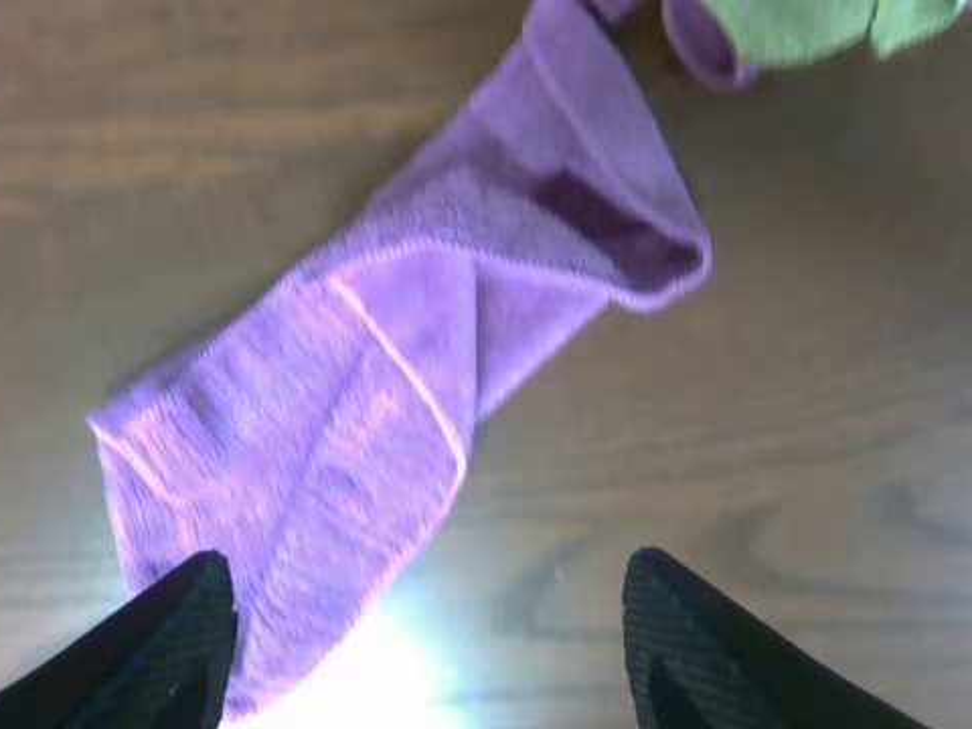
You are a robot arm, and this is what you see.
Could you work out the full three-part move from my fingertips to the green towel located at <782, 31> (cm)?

right: 13.5 centimeters, up: 8.3 centimeters and forward: 20.4 centimeters

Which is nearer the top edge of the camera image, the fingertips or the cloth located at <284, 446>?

the cloth located at <284, 446>

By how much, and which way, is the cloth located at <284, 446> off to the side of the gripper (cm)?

left: 5.9 centimeters

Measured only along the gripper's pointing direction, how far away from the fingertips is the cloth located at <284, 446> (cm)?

16.7 centimeters

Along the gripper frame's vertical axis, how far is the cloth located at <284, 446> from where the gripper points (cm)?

down: 7.8 centimeters

